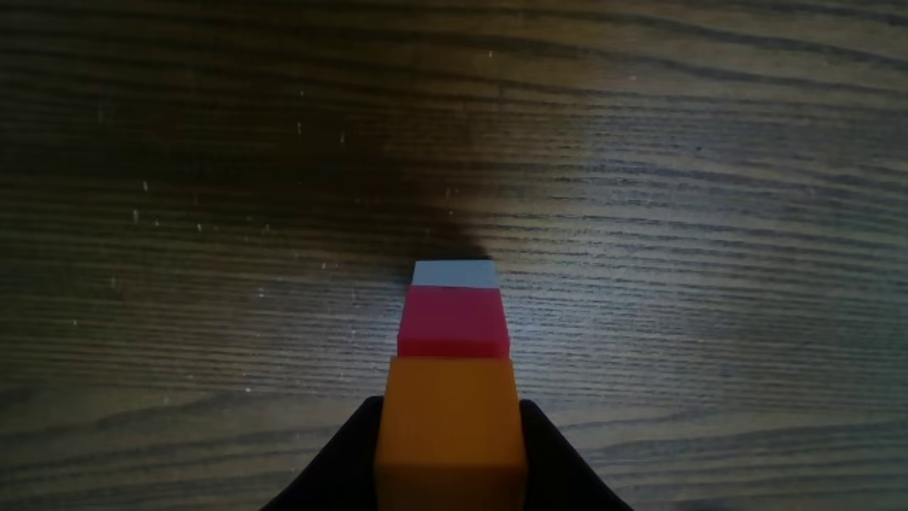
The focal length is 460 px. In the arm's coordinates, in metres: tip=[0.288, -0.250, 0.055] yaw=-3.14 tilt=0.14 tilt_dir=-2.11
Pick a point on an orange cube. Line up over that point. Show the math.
Orange cube: pixel (449, 452)
Going straight down, the gripper lands at: (445, 426)
Error right in the image ≈ 0.000 m
Error up in the image ≈ 0.008 m (as if seen from straight overhead; perspective puts the point's pixel below the landing spot)
Image right, in the arm's axes = (cos(yaw), sin(yaw)) = (cos(-3.14), sin(-3.14)) = (-1.000, -0.002)
Image up, in the arm's axes = (-sin(yaw), cos(yaw)) = (0.002, -1.000)
Move = error right × image right + error up × image up = 0.000 × (-1.000, -0.002) + 0.008 × (0.002, -1.000) = (0.000, -0.008) m
Goal = tip + move = (0.288, -0.250) + (0.000, -0.008) = (0.288, -0.258) m
Length of the move = √(0.000² + (-0.008)²) = 0.008 m
Lined up before the move (within 0.02 m)? 0.008 < 0.02, so yes
